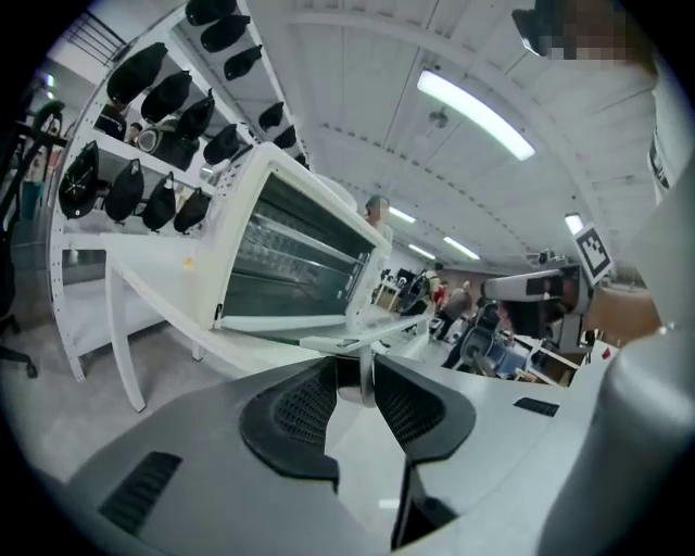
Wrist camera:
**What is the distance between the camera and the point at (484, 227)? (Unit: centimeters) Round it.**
Roughly 312 centimeters from the viewpoint.

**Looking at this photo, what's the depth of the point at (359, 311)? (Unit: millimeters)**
Approximately 471 millimeters.

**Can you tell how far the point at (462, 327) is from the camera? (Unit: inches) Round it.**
It's 164 inches away.

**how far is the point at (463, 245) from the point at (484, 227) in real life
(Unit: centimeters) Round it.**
approx 89 centimeters

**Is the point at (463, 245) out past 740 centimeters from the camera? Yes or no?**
no

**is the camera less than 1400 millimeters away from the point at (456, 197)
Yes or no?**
no

